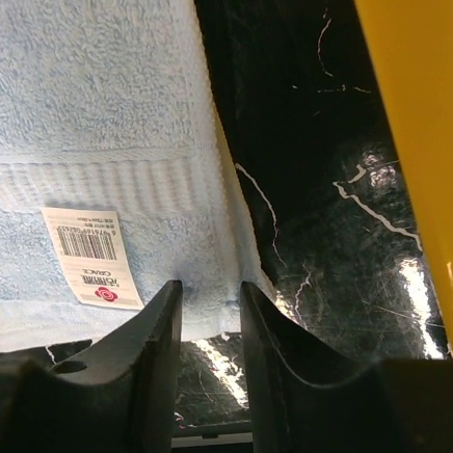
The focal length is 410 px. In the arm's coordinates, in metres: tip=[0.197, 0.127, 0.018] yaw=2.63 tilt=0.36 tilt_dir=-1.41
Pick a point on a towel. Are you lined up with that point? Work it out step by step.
Towel: pixel (31, 99)
Where the gripper would land: (213, 283)
Gap right in the image ≈ -0.056 m
Gap up in the image ≈ 0.066 m
Image right, in the arm's axes = (cos(yaw), sin(yaw)) = (cos(2.63), sin(2.63)) = (-0.872, 0.490)
Image up, in the arm's axes = (-sin(yaw), cos(yaw)) = (-0.490, -0.872)
Move = gap right × image right + gap up × image up = -0.056 × (-0.872, 0.490) + 0.066 × (-0.490, -0.872) = (0.016, -0.085) m
Target = tip + move = (0.197, 0.127) + (0.016, -0.085) = (0.213, 0.042) m
Distance to move = √(0.016² + (-0.085)²) = 0.086 m
Lined up (within 0.02 m)? 0.086 ≥ 0.02, so no
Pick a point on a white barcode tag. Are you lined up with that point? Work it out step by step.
White barcode tag: pixel (87, 239)
Where the gripper would land: (213, 283)
Gap right in the image ≈ -0.047 m
Gap up in the image ≈ 0.015 m
Image right, in the arm's axes = (cos(yaw), sin(yaw)) = (cos(2.63), sin(2.63)) = (-0.872, 0.490)
Image up, in the arm's axes = (-sin(yaw), cos(yaw)) = (-0.490, -0.872)
Move = gap right × image right + gap up × image up = -0.047 × (-0.872, 0.490) + 0.015 × (-0.490, -0.872) = (0.034, -0.036) m
Target = tip + move = (0.197, 0.127) + (0.034, -0.036) = (0.231, 0.091) m
Distance to move = √(0.034² + (-0.036)²) = 0.050 m
Lined up (within 0.02 m)? 0.050 ≥ 0.02, so no
